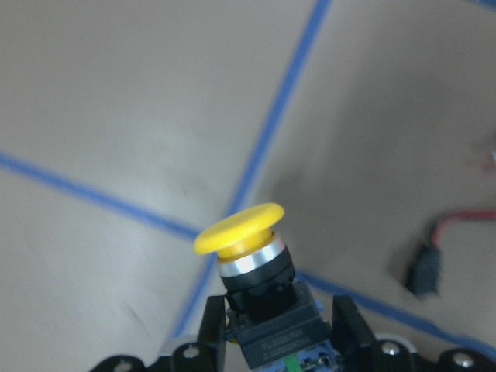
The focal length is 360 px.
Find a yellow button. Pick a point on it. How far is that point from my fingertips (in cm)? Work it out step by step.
Where the fingertips would meet: at (277, 316), depth ≈ 16.0 cm
Yellow button: at (245, 232), depth ≈ 13.3 cm
Forward = object depth - fingertip depth = 13.3 - 16.0 = -2.7 cm
Right of the fingertips ≈ -1.4 cm
Down from the fingertips ≈ -4.1 cm
Total distance = √(forward² + right² + down²) = √((-2.7)² + (-1.4)² + (-4.1)²) = 5.1 cm
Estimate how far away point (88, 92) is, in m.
0.262
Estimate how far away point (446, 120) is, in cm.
26.1
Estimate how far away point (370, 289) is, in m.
0.272
